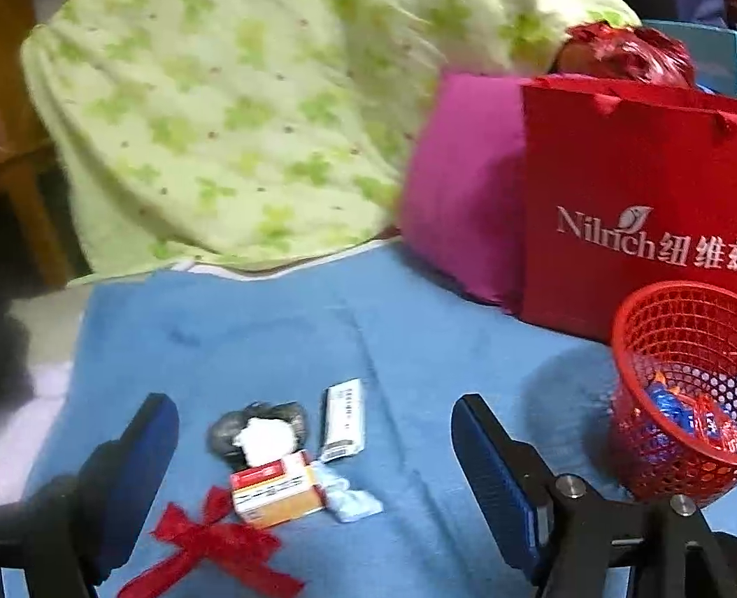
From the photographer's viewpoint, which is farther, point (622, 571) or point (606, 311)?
point (606, 311)

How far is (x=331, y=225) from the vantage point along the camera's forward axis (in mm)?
996

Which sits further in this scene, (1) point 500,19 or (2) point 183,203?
(2) point 183,203

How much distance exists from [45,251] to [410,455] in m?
1.01

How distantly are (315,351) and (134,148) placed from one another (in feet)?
2.44

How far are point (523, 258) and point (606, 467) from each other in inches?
12.37

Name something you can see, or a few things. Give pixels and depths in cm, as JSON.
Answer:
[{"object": "orange-and-white cardboard box", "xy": [275, 489], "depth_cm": 36.4}]

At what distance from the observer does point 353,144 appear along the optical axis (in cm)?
105.2

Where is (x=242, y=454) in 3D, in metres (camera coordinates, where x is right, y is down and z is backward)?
(-0.137, 0.176, -0.443)

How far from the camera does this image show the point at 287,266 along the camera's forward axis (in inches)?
36.84

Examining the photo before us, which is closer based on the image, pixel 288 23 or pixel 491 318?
pixel 491 318

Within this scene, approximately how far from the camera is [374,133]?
1028 mm

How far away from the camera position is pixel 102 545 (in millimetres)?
58

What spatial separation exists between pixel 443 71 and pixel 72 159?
97.3 centimetres

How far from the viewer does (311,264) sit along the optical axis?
93.6 centimetres

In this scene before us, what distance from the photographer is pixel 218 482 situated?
1.416 ft

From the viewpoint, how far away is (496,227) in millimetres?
591

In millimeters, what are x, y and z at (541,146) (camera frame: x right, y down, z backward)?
(200, -168, -434)
